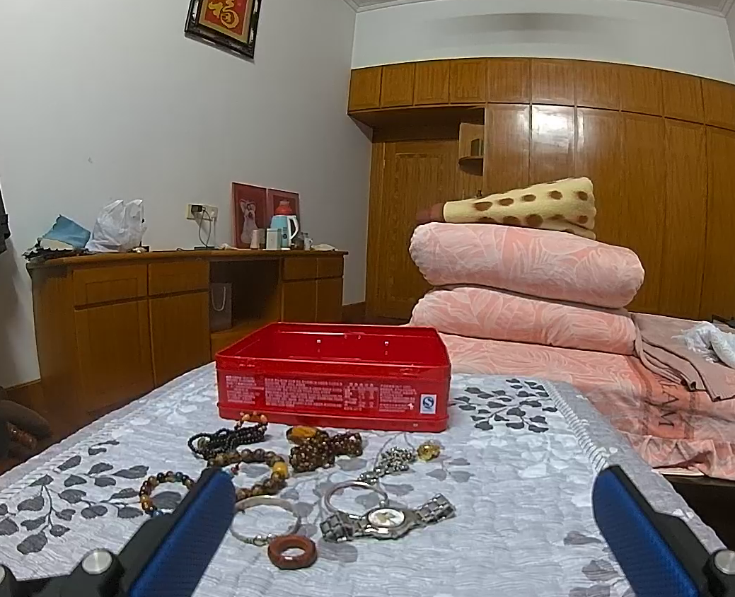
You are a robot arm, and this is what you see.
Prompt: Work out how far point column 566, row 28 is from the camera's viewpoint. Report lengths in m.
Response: Close to 3.036 m.

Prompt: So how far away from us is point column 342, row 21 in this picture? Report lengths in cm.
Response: Maybe 360.7 cm.

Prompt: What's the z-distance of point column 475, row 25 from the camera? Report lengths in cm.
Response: Maybe 337.7 cm.

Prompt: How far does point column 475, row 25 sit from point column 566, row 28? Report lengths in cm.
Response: I get 83.3 cm.

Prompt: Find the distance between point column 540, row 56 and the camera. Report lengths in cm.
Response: Its depth is about 316.7 cm.

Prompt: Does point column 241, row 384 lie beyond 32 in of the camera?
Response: No.

